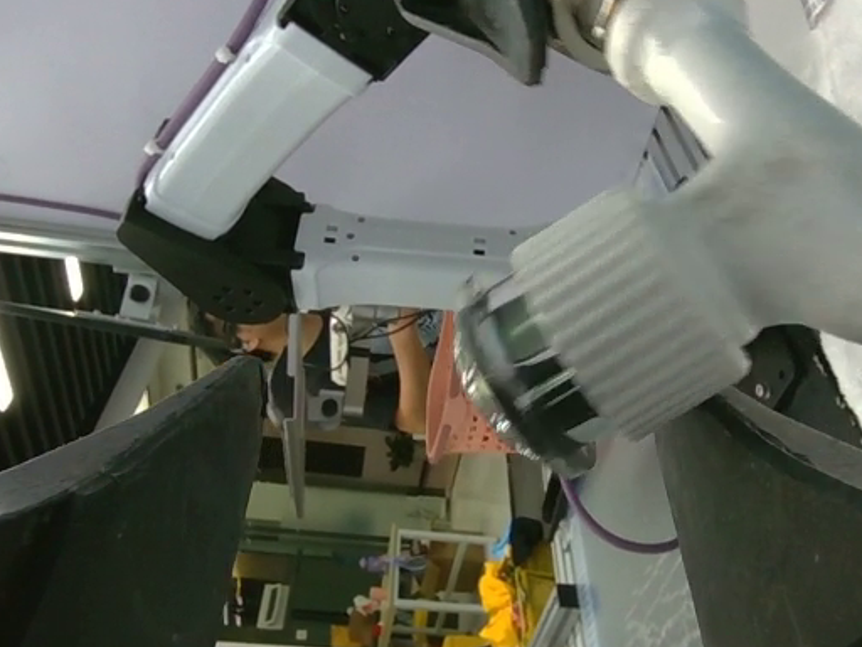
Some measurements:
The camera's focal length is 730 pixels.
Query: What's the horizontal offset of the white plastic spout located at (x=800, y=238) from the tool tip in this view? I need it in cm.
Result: 4.8 cm right.
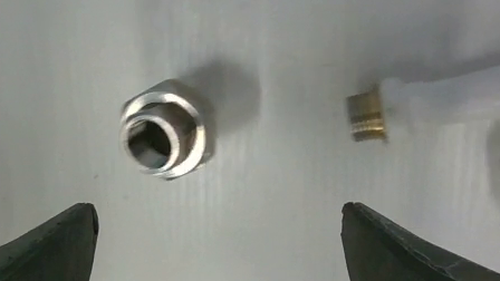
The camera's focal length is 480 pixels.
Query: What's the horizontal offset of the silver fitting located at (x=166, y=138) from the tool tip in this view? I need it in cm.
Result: 2.1 cm left.
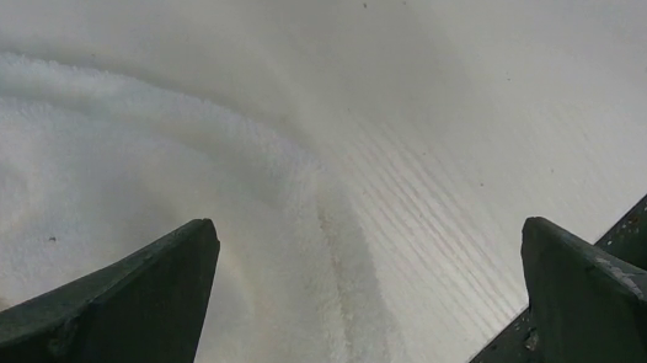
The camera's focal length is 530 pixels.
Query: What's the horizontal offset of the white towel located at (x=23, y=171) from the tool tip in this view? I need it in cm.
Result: 11.2 cm left.
